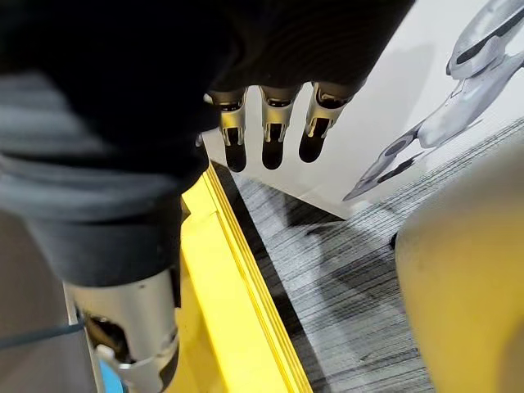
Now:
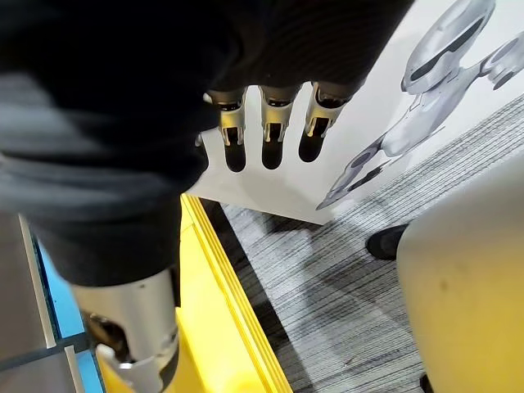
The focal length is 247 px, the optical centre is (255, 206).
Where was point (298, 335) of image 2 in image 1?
[314, 328]
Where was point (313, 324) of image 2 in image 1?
[329, 318]
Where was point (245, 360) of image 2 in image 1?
[264, 348]
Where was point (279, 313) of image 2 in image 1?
[296, 305]
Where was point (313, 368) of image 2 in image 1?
[327, 361]
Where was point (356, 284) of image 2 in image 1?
[377, 280]
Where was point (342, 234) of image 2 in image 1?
[365, 230]
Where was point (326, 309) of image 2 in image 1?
[344, 304]
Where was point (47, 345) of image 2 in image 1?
[70, 322]
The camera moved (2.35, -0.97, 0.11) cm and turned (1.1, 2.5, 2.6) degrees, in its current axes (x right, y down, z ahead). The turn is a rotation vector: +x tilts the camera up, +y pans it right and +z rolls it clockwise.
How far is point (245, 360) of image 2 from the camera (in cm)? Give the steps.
In image 1: (264, 348)
Lens distortion: small
Corrected for the turn = (264, 348) rotated by (-1.1, -2.5, -2.6) degrees = (260, 354)
Shift in x = 260 - 245 = 15 px
Pixels from centre = 260 - 255 = 5 px
Depth = (focal length * move right - pixels from centre * move ahead) / shift = (247 * 2.35 - 5 * 0.11) / 15 = (580.45 - 0.55) / 15 = 579.9 / 15 = 38.7 cm
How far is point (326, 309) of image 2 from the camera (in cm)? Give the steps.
In image 1: (344, 304)
Lens distortion: small
Corrected for the turn = (344, 304) rotated by (-1.1, -2.5, -2.6) degrees = (337, 304)
Shift in x = 337 - 326 = 11 px
Pixels from centre = 337 - 255 = 82 px
Depth = (focal length * move right - pixels from centre * move ahead) / shift = (247 * 2.35 - 82 * 0.11) / 11 = (580.45 - 9.02) / 11 = 571.43 / 11 = 51.9 cm
